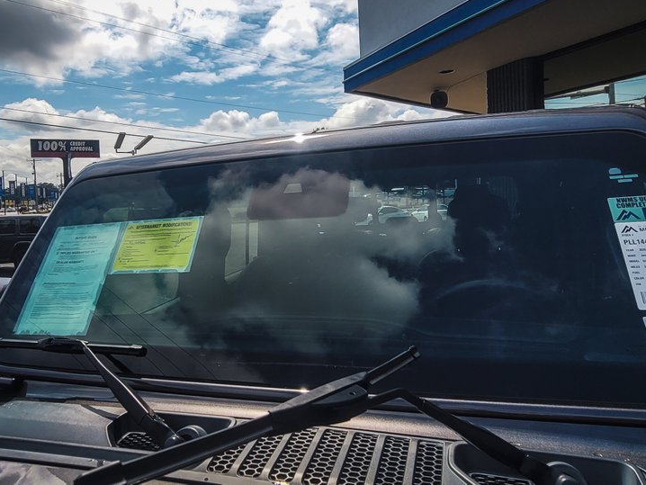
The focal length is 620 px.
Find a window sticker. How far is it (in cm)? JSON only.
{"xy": [69, 281], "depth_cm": 134.8}
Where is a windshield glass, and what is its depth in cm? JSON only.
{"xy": [404, 273], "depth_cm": 120.8}
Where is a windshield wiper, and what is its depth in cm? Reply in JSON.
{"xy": [109, 378], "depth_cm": 106.2}
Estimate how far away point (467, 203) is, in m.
1.197
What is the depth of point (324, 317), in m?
1.219
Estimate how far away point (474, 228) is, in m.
1.182
